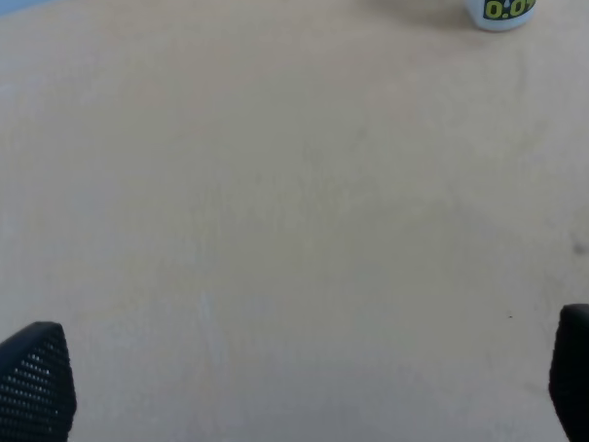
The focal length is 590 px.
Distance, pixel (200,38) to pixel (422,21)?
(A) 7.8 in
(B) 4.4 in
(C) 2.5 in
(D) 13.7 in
A
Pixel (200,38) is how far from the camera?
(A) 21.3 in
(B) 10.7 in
A
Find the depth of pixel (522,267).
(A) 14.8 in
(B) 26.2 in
A
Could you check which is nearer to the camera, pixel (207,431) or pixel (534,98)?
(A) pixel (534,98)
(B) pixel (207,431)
B
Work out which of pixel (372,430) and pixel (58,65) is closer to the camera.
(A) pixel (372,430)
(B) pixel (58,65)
A
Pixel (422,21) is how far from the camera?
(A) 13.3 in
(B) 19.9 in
B
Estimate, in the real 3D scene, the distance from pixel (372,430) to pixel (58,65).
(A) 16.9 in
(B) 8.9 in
A
